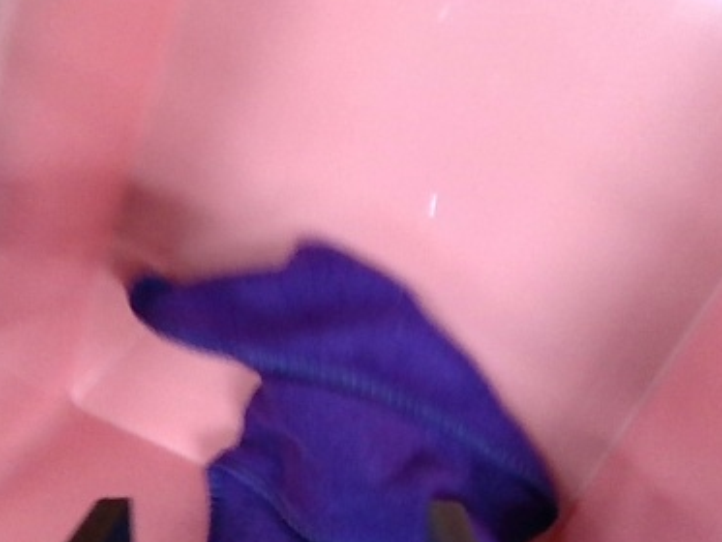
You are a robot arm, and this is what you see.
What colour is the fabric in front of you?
Deep purple-blue
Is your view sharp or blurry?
It is rather blurry, with soft edges throughout.
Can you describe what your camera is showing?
A crumpled purple-blue piece of fabric with a visible seam lies inside a smooth pink container, with the dark tips of my gripper at the bottom edge.
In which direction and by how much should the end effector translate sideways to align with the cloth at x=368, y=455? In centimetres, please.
Taken left-right from the claw, the cloth at x=368, y=455 is located 2.5 cm to the right.
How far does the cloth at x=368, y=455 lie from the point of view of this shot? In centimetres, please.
In camera coordinates, the cloth at x=368, y=455 has a depth of 27.5 cm.
